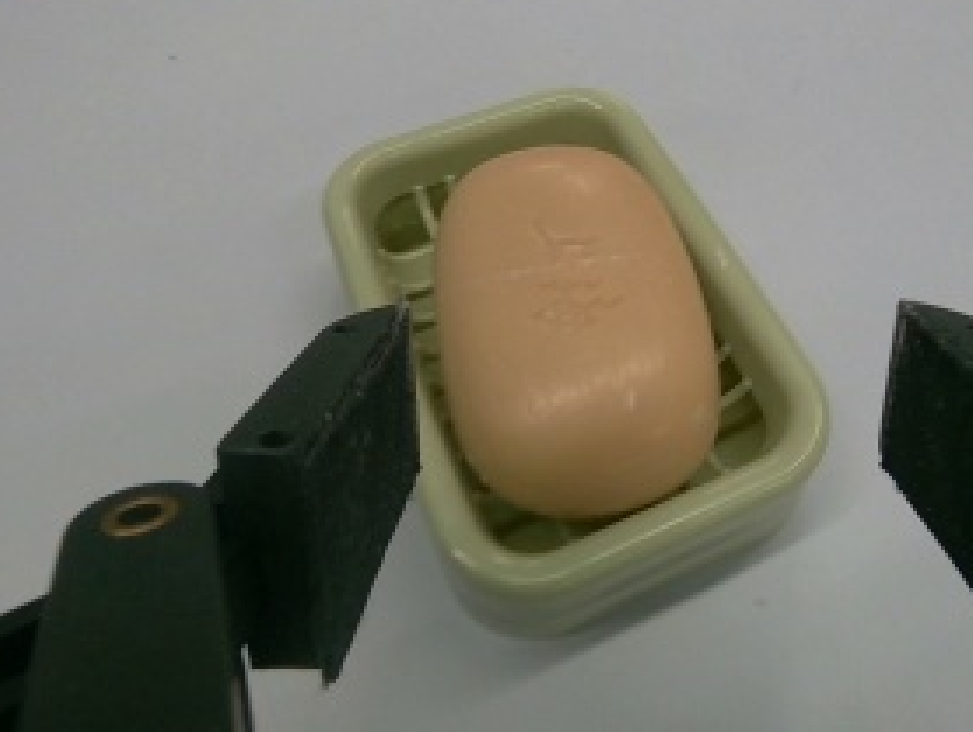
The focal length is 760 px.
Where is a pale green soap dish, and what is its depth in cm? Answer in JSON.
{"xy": [540, 572], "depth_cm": 13.8}
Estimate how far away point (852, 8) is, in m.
0.271
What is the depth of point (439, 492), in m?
0.145
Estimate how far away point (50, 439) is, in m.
0.184
